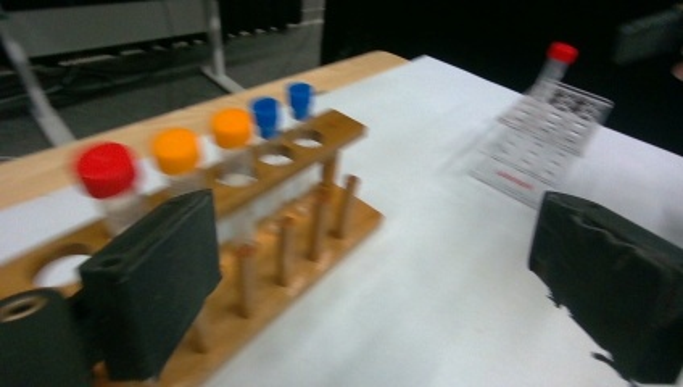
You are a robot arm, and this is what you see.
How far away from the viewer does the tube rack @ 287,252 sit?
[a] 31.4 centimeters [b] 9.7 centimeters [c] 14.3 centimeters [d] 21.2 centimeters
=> d
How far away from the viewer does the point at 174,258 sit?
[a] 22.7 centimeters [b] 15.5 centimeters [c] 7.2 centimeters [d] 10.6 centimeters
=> c
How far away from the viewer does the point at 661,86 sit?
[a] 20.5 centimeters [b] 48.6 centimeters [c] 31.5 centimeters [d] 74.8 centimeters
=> d
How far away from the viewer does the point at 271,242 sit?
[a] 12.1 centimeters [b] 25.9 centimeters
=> b
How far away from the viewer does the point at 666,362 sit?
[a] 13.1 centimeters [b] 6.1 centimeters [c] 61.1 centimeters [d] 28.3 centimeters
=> b
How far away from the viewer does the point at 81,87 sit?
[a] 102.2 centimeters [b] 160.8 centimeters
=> b
